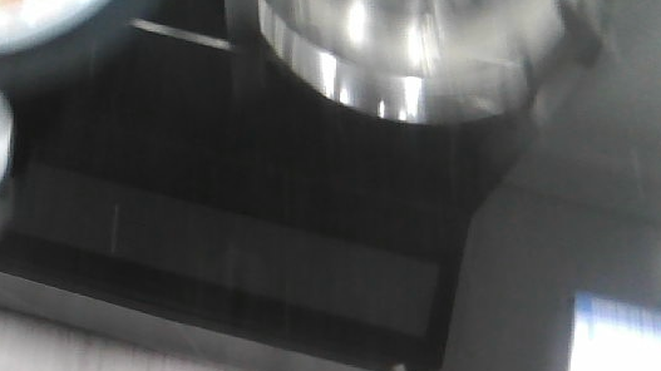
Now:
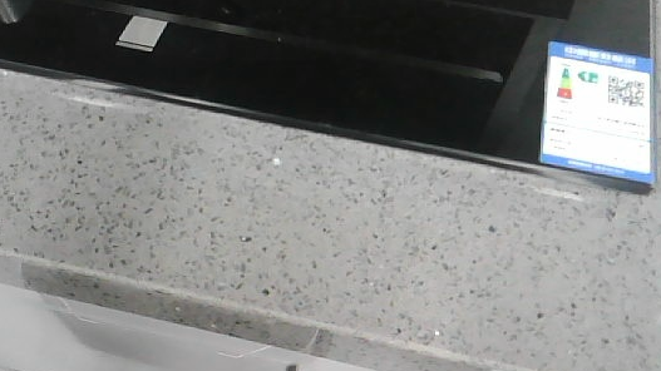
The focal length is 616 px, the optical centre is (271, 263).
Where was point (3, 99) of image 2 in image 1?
out of view
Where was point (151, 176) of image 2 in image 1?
out of view
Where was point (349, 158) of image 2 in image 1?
out of view
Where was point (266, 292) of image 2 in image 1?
out of view
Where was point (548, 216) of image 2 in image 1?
out of view
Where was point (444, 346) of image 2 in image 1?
out of view
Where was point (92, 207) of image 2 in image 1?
out of view
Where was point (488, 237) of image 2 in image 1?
out of view
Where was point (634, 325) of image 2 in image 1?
out of view
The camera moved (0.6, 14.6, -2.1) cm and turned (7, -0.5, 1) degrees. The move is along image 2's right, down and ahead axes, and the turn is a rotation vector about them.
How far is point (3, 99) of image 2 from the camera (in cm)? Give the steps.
Same point in image 1: out of view, so can't triangulate
Depth by eye ≈ 27.4 cm
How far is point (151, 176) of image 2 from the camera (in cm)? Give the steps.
Same point in image 1: out of view, so can't triangulate
Depth by eye ≈ 25.8 cm
